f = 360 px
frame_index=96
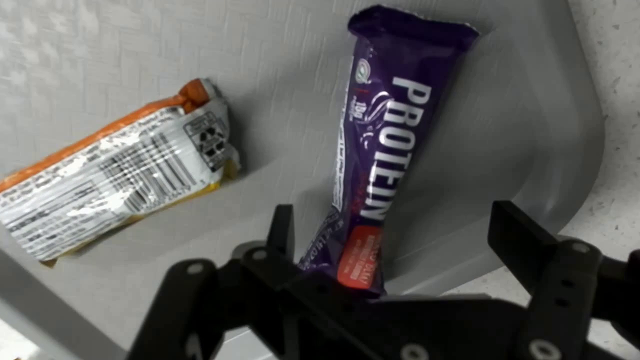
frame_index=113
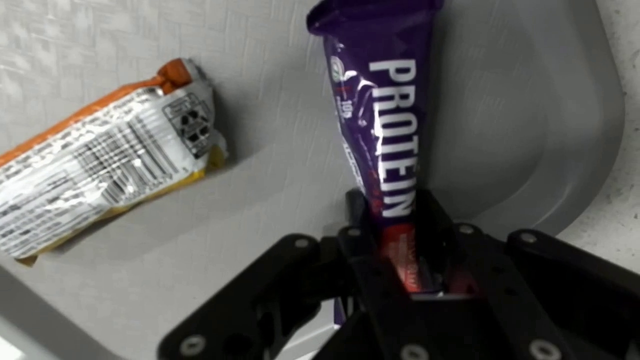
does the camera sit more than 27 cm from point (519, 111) Nope.
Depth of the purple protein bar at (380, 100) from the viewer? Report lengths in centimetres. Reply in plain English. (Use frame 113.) Depth: 12.7 cm.
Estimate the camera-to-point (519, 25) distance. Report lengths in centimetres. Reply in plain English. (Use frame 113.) Point (519, 25) sits about 13.9 cm away.
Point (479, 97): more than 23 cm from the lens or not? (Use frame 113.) Nope.
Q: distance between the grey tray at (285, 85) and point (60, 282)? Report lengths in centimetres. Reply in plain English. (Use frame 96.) Close to 17.1 cm.
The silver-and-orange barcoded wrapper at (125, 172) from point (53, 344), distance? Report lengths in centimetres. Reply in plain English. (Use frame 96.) Somewhere around 13.4 cm.
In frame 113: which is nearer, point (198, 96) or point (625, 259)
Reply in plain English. Point (198, 96) is closest.
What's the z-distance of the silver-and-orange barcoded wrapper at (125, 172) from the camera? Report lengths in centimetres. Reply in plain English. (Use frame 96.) Around 14.8 cm.
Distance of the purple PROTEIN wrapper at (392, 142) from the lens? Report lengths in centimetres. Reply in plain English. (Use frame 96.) Approximately 14.3 cm.
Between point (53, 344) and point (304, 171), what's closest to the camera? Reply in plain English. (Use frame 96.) Point (304, 171) is the nearer one.
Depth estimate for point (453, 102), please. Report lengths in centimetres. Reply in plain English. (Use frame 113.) 15.3 cm, roughly.
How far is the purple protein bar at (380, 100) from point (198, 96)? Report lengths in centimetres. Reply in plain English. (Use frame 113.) Looks like 6.8 cm.
